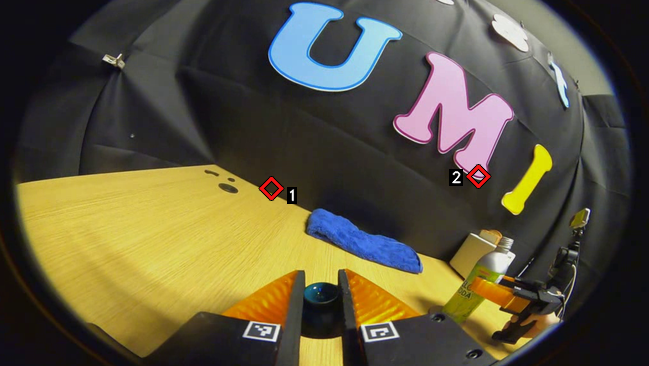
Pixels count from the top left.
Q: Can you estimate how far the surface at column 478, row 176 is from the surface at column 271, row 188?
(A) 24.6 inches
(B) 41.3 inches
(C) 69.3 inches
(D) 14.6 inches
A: (A)
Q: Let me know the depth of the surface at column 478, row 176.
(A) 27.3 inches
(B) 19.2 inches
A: (B)
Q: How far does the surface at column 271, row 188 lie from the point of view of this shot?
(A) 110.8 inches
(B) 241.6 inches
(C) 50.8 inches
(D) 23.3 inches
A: (D)
